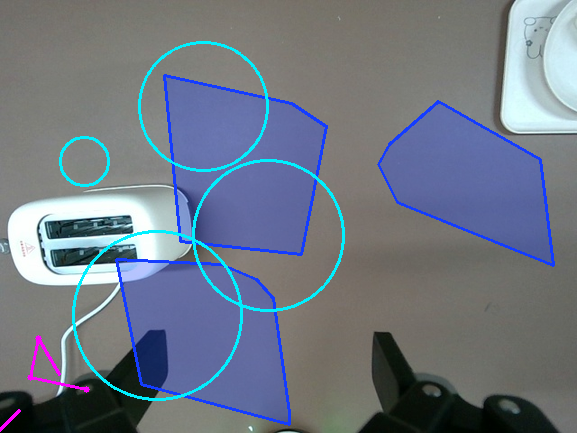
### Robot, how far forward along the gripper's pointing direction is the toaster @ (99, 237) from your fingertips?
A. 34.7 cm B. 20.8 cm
A

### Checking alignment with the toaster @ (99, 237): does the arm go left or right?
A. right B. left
B

